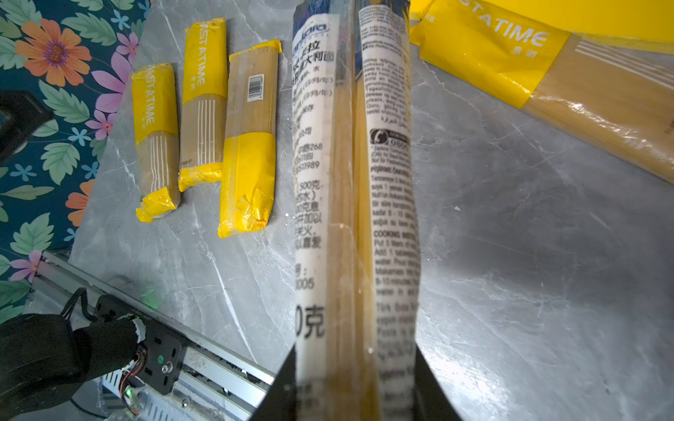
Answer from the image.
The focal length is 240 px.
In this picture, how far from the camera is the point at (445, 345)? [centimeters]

That's 24.2cm.

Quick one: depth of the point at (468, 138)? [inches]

Roughly 10.5in.

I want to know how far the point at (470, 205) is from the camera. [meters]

0.255m, roughly.

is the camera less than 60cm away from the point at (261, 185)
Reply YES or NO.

YES

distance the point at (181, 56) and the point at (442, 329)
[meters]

Roughly 0.595m in a straight line.

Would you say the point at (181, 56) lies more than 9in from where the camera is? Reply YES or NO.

YES

